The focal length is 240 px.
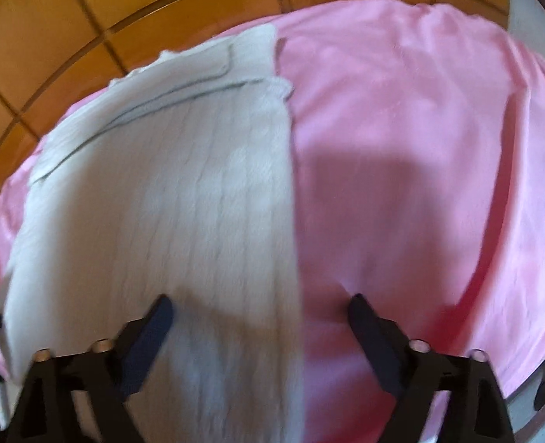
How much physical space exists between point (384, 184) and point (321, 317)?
0.336 ft

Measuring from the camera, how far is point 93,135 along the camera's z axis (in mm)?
237

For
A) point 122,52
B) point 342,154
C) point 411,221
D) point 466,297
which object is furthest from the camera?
point 122,52

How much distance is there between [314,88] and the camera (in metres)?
0.230

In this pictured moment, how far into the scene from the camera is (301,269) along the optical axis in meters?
0.140

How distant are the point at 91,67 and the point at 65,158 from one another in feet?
1.064

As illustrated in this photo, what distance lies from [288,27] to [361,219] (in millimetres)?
372

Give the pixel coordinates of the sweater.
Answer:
[168, 215]

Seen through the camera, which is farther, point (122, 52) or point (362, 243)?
point (122, 52)

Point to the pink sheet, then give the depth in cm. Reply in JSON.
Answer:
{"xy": [417, 177], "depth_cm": 16.0}

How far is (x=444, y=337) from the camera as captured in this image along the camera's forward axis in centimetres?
10.4

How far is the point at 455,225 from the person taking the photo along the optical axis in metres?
0.137

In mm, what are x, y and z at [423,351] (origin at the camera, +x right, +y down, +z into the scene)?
(53, 44, 63)

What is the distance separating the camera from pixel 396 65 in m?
0.245

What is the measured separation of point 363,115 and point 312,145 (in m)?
0.066

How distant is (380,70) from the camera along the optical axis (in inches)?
9.37

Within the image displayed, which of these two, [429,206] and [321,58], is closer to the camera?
[429,206]

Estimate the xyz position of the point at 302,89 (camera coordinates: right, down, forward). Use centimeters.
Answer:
(3.3, -14.1, 23.0)

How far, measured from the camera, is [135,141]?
223mm
